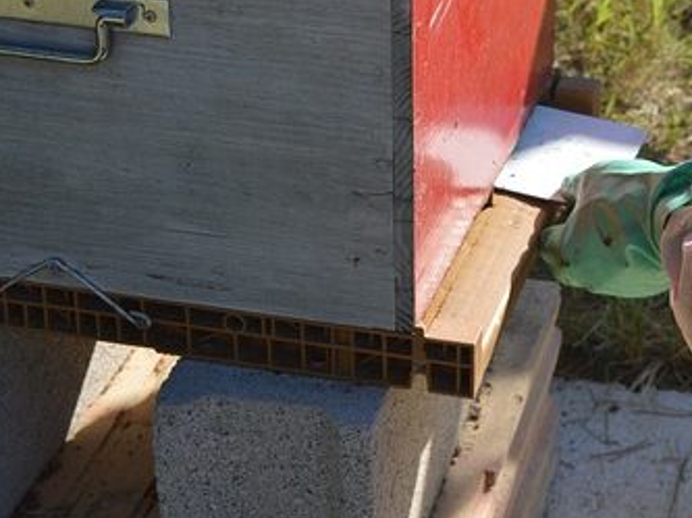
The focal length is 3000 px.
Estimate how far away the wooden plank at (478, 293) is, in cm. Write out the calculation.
Opposite edges: (517, 197), (438, 393)
Physical size: about 14.7 cm
Size in pixels = sqrt((517 - 438)^2 + (393 - 197)^2) = 211 px
Depth = focal length * physical size / size in pixels = 3000 * 14.7 / 211 = 209.0 cm
